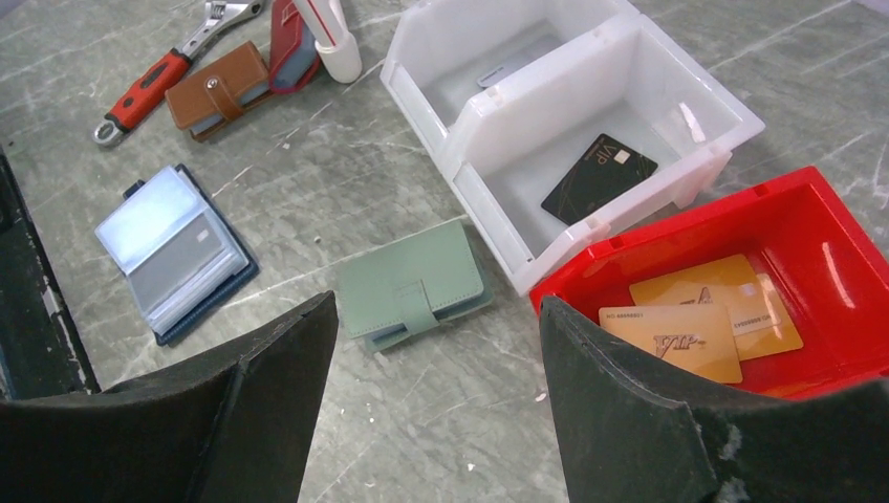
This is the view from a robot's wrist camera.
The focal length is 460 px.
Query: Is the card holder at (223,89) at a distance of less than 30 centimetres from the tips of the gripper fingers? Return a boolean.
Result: false
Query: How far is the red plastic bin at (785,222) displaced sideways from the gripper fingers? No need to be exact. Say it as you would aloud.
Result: right twenty-two centimetres
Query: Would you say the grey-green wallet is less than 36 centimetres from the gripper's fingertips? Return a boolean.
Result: true
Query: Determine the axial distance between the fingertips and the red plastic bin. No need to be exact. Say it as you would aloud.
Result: twelve centimetres
